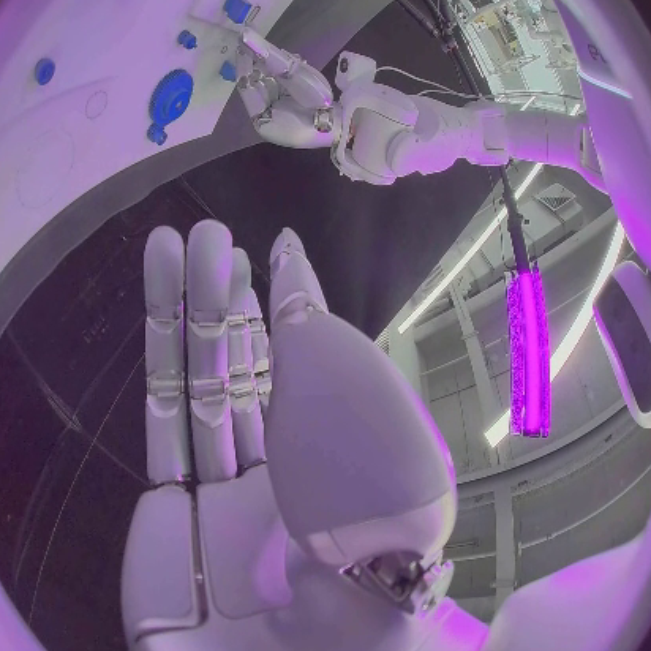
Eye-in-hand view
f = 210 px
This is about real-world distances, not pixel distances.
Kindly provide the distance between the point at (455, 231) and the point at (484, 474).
~1.54 metres
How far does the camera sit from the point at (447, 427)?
~2.36 metres
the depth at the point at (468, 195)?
~1.12 metres
